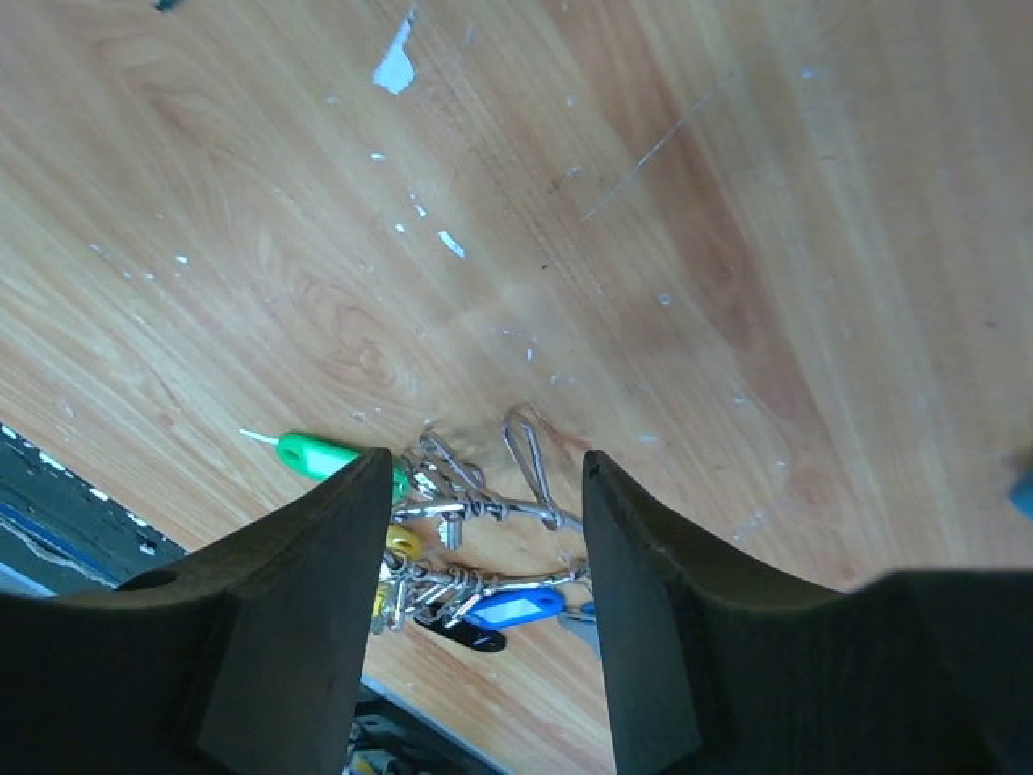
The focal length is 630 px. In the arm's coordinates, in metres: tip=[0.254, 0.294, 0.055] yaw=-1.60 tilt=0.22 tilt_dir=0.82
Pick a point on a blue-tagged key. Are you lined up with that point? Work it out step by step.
Blue-tagged key: pixel (507, 609)
Spot straight below the gripper: (511, 362)
Offset right in the image ≈ -0.001 m
Offset up in the image ≈ -0.134 m
Image right, in the arm's axes = (cos(yaw), sin(yaw)) = (cos(-1.60), sin(-1.60)) = (-0.029, -1.000)
Image up, in the arm's axes = (-sin(yaw), cos(yaw)) = (1.000, -0.029)
Move = offset right × image right + offset up × image up = -0.001 × (-0.029, -1.000) + (-0.134) × (1.000, -0.029) = (-0.134, 0.005) m
Goal = tip + move = (0.254, 0.294) + (-0.134, 0.005) = (0.120, 0.299) m
Length of the move = √((-0.134)² + 0.005²) = 0.134 m
Lined up (within 0.02 m)? 0.134 ≥ 0.02, so no
